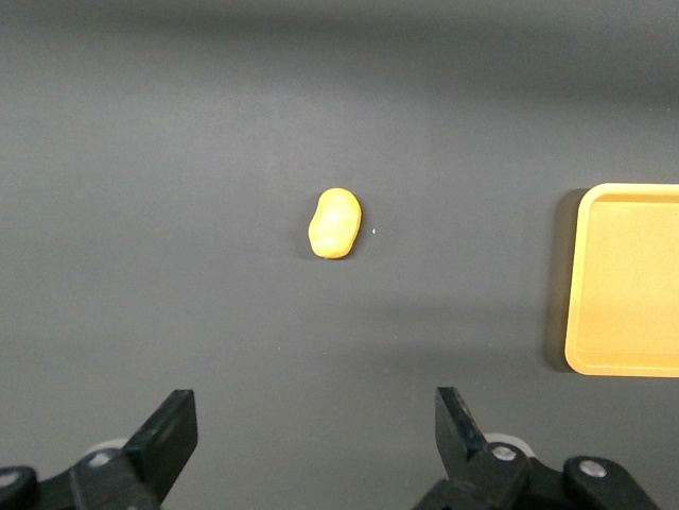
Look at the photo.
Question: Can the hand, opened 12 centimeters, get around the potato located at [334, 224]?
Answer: yes

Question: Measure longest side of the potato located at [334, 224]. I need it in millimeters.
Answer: 94 millimeters

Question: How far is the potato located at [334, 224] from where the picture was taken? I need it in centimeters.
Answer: 53.0 centimeters

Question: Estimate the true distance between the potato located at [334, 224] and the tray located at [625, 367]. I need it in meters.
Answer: 0.442 meters

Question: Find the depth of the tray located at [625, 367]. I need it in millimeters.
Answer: 558 millimeters

